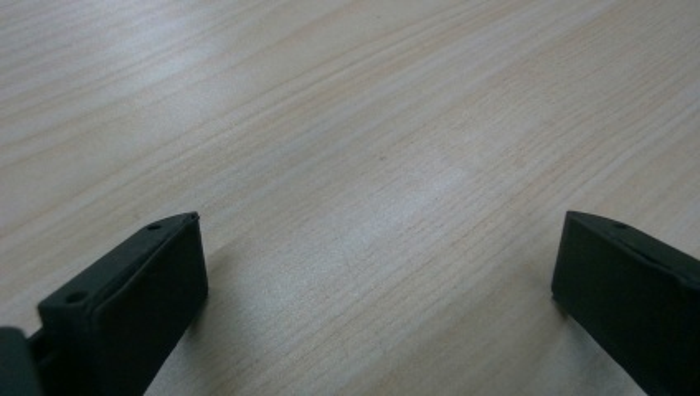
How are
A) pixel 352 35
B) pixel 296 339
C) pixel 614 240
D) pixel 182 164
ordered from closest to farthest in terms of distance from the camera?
pixel 614 240
pixel 296 339
pixel 182 164
pixel 352 35

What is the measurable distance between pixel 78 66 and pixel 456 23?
0.153 m

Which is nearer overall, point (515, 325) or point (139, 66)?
point (515, 325)

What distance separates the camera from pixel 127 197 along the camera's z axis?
0.114 meters

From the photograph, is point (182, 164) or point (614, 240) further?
point (182, 164)

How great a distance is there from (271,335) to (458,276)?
0.187 ft

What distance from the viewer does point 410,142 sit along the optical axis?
0.417ft

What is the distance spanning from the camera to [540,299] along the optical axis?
0.106 m

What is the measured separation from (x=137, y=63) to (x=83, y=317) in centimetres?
12.0

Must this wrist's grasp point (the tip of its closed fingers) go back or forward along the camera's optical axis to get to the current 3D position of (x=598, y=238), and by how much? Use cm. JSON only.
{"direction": "back", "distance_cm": 3.8}

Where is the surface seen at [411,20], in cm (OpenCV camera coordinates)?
(2.7, -7.7, 15.4)

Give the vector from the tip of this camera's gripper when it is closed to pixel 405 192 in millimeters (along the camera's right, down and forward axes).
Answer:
(9, -9, 5)

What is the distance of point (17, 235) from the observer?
107 mm

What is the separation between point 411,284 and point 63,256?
0.340 feet

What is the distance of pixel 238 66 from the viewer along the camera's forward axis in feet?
0.457

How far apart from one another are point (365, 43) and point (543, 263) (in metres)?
0.106

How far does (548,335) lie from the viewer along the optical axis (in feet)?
0.335

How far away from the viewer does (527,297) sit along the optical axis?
0.349 ft

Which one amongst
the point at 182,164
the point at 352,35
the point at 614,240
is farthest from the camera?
the point at 352,35

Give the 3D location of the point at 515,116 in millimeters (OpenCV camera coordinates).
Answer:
(62, -31, 133)

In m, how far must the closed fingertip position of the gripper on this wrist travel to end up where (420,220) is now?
0.013

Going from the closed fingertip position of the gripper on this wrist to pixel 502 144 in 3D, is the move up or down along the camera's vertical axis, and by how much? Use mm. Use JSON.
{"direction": "up", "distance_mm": 27}

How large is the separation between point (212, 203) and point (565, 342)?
11.4cm

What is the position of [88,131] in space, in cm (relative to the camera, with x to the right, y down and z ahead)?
(-9.1, -2.3, 12.4)

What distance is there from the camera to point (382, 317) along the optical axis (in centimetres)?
10.2

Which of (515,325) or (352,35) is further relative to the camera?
(352,35)

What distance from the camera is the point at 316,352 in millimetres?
98
